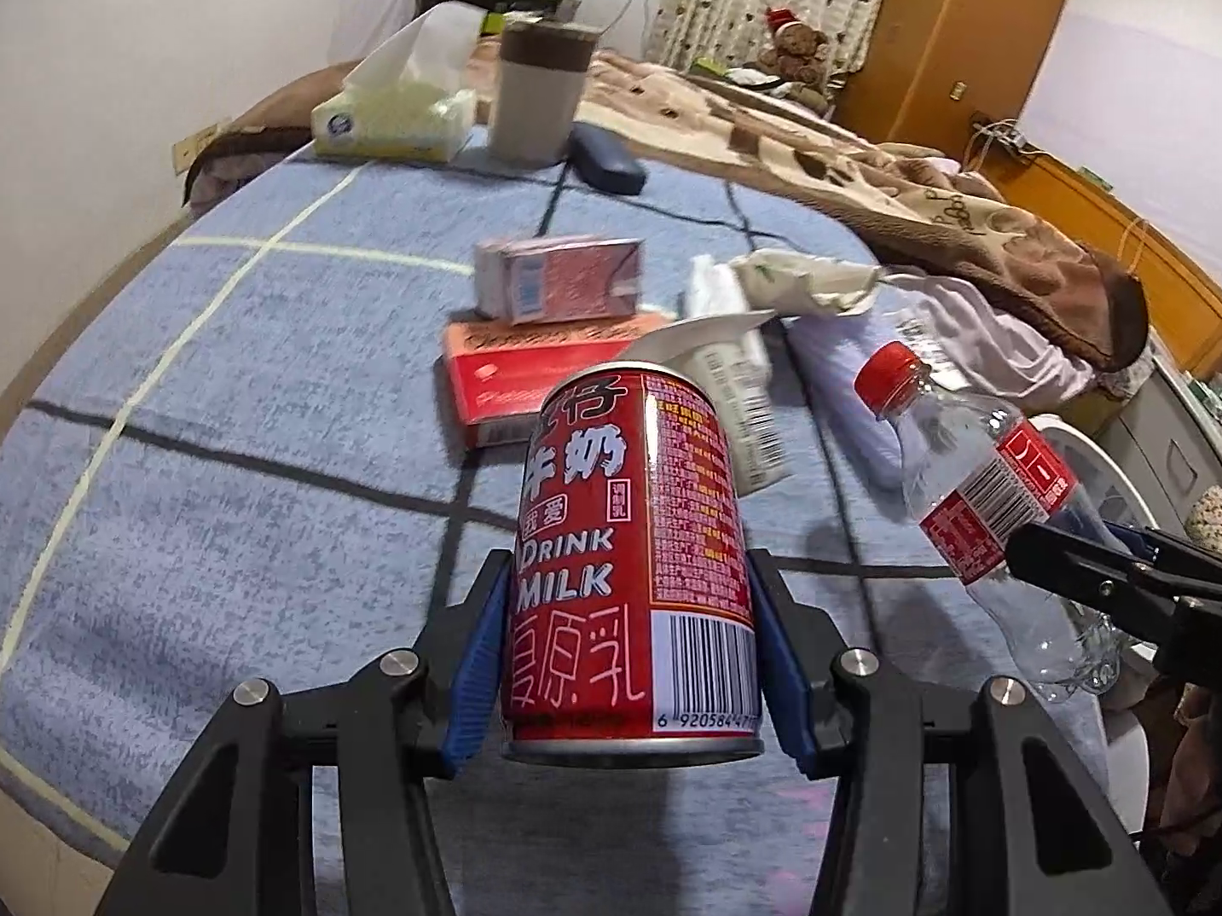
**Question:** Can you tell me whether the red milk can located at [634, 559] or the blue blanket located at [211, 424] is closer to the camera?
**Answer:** red milk can

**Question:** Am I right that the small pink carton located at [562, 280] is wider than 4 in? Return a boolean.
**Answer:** False

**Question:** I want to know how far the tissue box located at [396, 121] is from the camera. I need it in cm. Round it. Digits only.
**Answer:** 36

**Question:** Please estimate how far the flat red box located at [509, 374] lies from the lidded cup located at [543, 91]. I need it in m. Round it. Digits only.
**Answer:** 0.31

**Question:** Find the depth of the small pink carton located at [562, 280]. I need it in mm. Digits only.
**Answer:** 230

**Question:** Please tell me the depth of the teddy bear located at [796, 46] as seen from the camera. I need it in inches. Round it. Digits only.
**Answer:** 81

